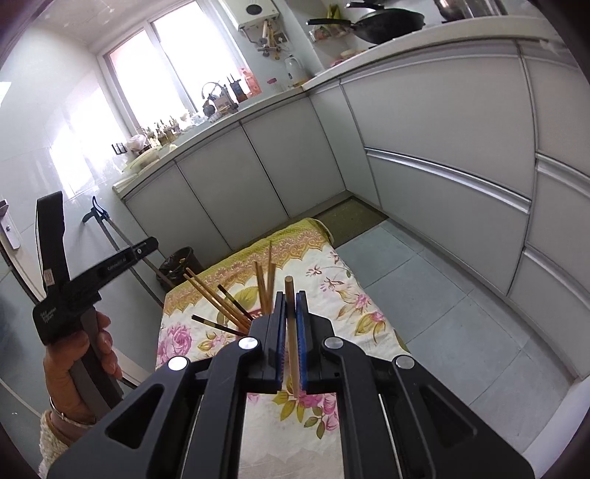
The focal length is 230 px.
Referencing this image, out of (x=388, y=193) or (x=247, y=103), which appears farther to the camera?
(x=247, y=103)

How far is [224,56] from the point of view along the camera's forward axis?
131.4 centimetres

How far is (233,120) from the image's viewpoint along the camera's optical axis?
1.028 meters

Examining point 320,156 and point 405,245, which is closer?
point 405,245

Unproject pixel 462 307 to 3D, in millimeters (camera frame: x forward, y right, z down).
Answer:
(573, 570, 213)

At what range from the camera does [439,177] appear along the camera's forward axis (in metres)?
0.551

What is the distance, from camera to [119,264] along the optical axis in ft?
0.501

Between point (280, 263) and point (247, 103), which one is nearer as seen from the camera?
point (280, 263)

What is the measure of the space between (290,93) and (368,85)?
57.5 centimetres

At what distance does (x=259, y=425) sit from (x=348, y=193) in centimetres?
137.7

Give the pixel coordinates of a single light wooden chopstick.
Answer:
(292, 332)

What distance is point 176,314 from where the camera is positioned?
65.3 cm

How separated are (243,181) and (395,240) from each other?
2.771ft

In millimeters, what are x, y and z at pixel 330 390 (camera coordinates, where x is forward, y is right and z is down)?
(69, 14, 53)

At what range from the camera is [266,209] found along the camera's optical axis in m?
1.317

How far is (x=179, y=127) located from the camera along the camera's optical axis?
1.449 meters

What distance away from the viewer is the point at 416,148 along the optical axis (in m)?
0.582

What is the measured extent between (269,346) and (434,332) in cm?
71.4
